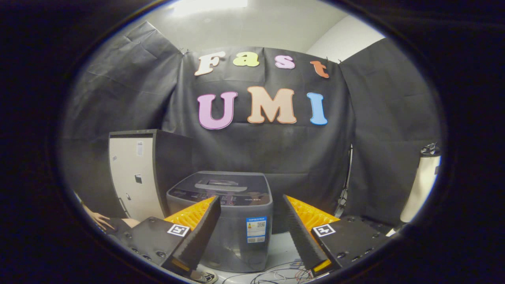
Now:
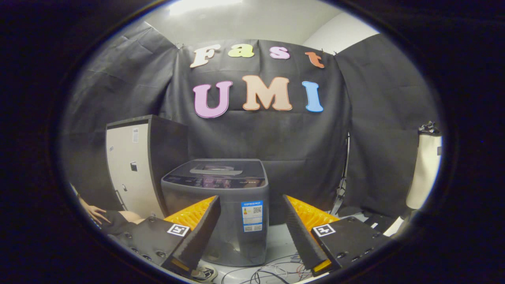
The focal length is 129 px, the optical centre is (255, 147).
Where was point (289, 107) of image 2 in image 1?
[294, 120]
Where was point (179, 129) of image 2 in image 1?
[184, 141]
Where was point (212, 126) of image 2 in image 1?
[217, 138]
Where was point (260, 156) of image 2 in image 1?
[264, 168]
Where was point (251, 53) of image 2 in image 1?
[257, 62]
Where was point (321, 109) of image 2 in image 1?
[325, 121]
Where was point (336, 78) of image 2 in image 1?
[341, 88]
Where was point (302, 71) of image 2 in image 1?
[307, 81]
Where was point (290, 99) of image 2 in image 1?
[294, 112]
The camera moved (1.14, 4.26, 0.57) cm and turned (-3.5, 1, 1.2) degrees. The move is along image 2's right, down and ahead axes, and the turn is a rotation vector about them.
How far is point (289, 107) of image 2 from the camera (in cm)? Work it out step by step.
Same point in image 1: (294, 120)
Lens distortion: too large to triangulate
Depth: about 81.3 cm
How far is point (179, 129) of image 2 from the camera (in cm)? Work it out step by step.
Same point in image 1: (184, 141)
Lens distortion: too large to triangulate
Depth: about 52.9 cm
